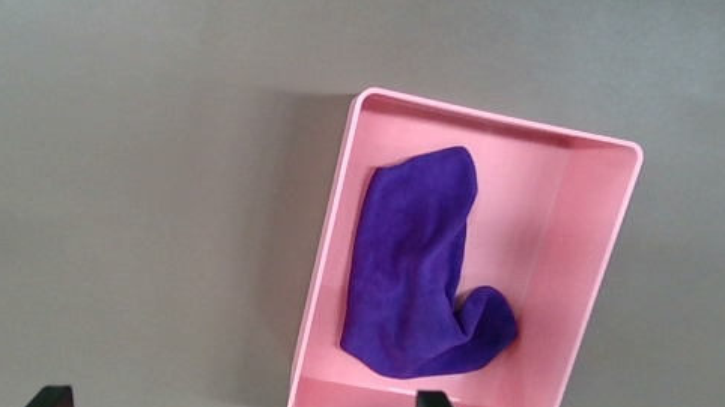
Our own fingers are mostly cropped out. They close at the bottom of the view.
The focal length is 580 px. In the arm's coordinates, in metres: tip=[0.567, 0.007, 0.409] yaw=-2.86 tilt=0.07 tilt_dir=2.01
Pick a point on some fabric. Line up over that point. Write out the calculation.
Fabric: at (408, 331)
Where the gripper would land: (268, 173)
Offset right in the image ≈ 0.134 m
Offset up in the image ≈ -0.155 m
Image right, in the arm's axes = (cos(yaw), sin(yaw)) = (cos(-2.86), sin(-2.86)) = (-0.961, -0.278)
Image up, in the arm's axes = (-sin(yaw), cos(yaw)) = (0.278, -0.961)
Move = offset right · image right + offset up · image up = 0.134 · (-0.961, -0.278) + (-0.155) · (0.278, -0.961) = (-0.172, 0.112) m
Goal = tip + move = (0.567, 0.007) + (-0.172, 0.112) = (0.395, 0.119) m
Distance to move = √((-0.172)² + 0.112²) = 0.205 m
Already lined up (within 0.02 m)? 0.205 ≥ 0.02, so no
